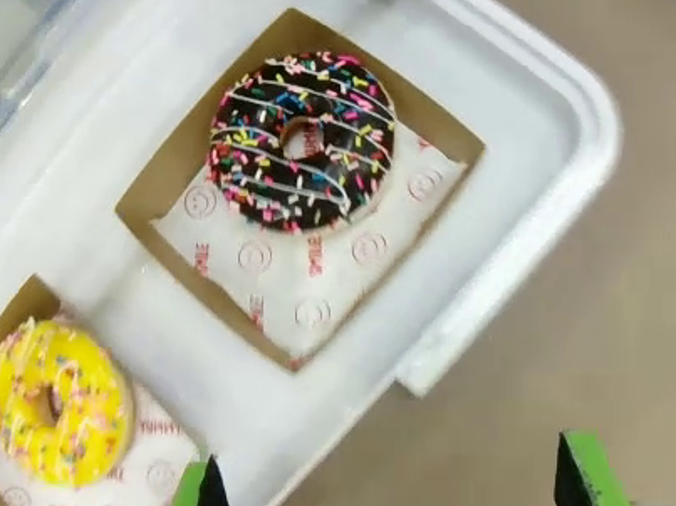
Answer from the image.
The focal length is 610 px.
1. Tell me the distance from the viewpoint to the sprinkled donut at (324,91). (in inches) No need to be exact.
11in
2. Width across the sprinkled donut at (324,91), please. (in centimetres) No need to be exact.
9cm
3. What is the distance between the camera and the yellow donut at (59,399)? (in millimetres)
295mm
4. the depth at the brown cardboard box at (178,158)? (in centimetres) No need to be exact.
31cm
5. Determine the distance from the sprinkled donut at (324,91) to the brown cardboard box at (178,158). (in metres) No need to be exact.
0.09m
